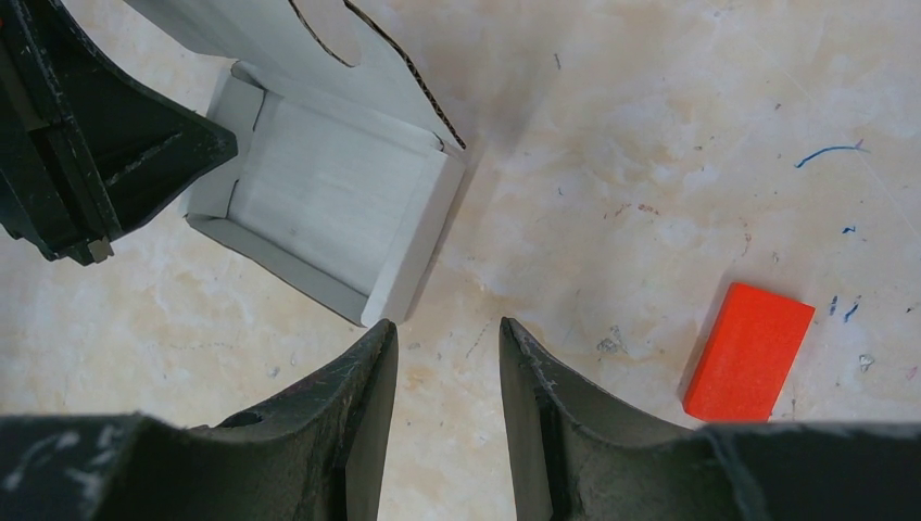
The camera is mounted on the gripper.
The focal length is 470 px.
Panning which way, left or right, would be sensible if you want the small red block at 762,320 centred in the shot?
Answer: Right.
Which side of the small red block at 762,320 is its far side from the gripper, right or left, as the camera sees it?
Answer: Right.
